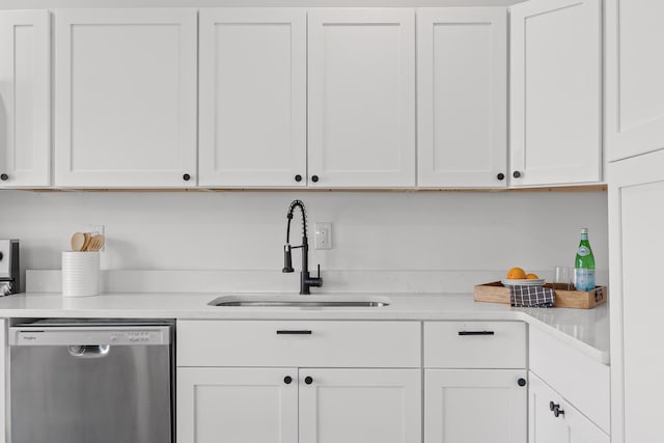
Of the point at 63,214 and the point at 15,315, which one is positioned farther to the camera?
the point at 63,214

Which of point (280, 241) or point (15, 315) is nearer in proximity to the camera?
point (15, 315)

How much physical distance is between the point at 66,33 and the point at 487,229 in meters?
2.01

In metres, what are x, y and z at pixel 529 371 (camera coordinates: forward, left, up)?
(1.99, -0.70, -0.54)

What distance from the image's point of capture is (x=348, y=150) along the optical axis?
2.28 m

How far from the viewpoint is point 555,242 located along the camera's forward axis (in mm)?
2586

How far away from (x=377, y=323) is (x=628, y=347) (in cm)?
97

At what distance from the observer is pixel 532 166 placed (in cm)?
220

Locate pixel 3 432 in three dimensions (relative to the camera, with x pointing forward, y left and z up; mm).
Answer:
(2031, 1195, -766)

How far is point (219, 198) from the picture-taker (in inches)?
104

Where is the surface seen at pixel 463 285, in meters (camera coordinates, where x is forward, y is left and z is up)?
(2.56, -0.60, -0.30)

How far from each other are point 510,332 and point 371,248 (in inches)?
32.0

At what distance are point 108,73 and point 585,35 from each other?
1870mm

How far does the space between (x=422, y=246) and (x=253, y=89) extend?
1.05m

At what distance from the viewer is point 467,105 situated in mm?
2262

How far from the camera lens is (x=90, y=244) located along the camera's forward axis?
8.22 feet

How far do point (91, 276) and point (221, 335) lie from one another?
769 mm

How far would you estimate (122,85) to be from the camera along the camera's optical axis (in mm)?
2299

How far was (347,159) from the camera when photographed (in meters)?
2.28

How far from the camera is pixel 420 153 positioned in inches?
89.4

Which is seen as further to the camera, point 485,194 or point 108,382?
point 485,194
